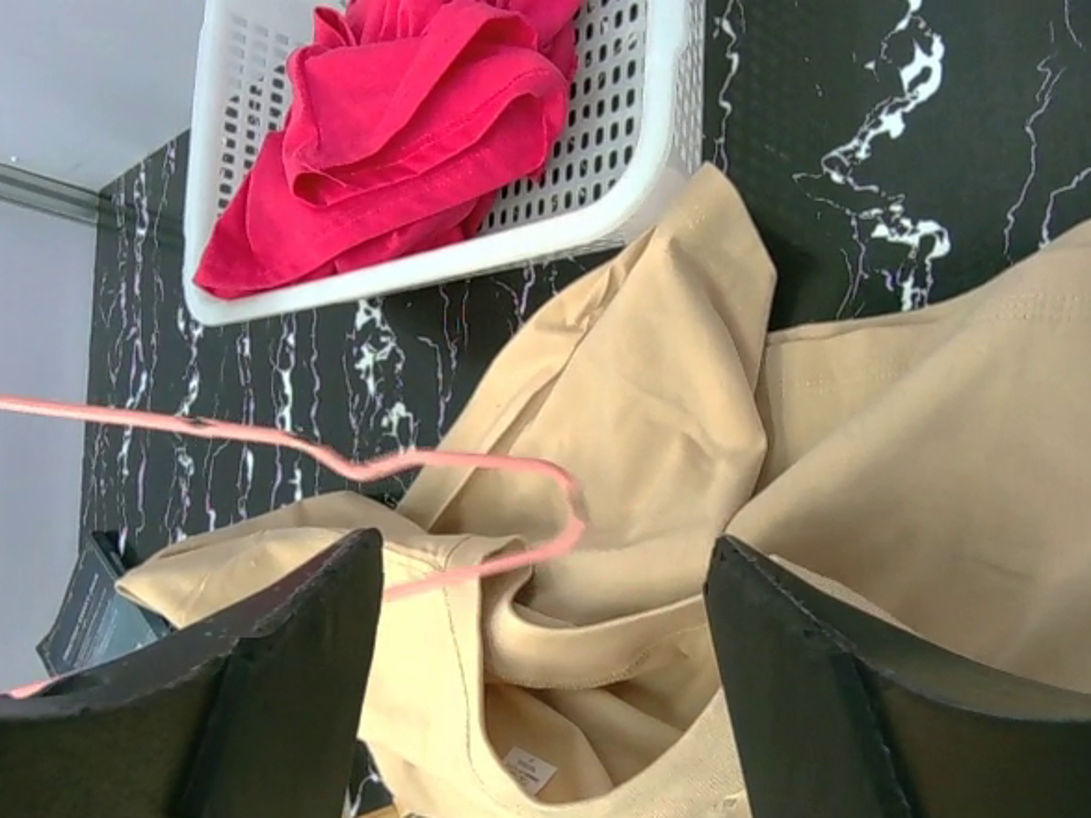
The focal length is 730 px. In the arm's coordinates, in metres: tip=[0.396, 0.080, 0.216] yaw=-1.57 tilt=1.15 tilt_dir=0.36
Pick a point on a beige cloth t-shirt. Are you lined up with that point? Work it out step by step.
Beige cloth t-shirt: pixel (930, 456)
Going straight down, the gripper lands at: (805, 556)
Gap right in the image ≈ 0.047 m
Gap up in the image ≈ 0.034 m
Image right, in the arm's axes = (cos(yaw), sin(yaw)) = (cos(-1.57), sin(-1.57)) = (0.001, -1.000)
Image up, in the arm's axes = (-sin(yaw), cos(yaw)) = (1.000, 0.001)
Move = gap right · image right + gap up · image up = 0.047 · (0.001, -1.000) + 0.034 · (1.000, 0.001) = (0.034, -0.047) m
Goal = tip + move = (0.396, 0.080) + (0.034, -0.047) = (0.430, 0.033) m
Distance to move = √(0.034² + (-0.047)²) = 0.058 m
Lined up (within 0.02 m)? 0.058 ≥ 0.02, so no
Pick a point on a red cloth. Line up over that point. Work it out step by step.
Red cloth: pixel (430, 103)
Going straight down, the gripper lands at: (805, 556)
Gap right in the image ≈ -0.159 m
Gap up in the image ≈ 0.231 m
Image right, in the arm's axes = (cos(yaw), sin(yaw)) = (cos(-1.57), sin(-1.57)) = (0.001, -1.000)
Image up, in the arm's axes = (-sin(yaw), cos(yaw)) = (1.000, 0.001)
Move = gap right · image right + gap up · image up = -0.159 · (0.001, -1.000) + 0.231 · (1.000, 0.001) = (0.231, 0.159) m
Goal = tip + move = (0.396, 0.080) + (0.231, 0.159) = (0.627, 0.239) m
Distance to move = √(0.231² + 0.159²) = 0.280 m
Lined up before moving (within 0.02 m)? 0.280 ≥ 0.02, so no
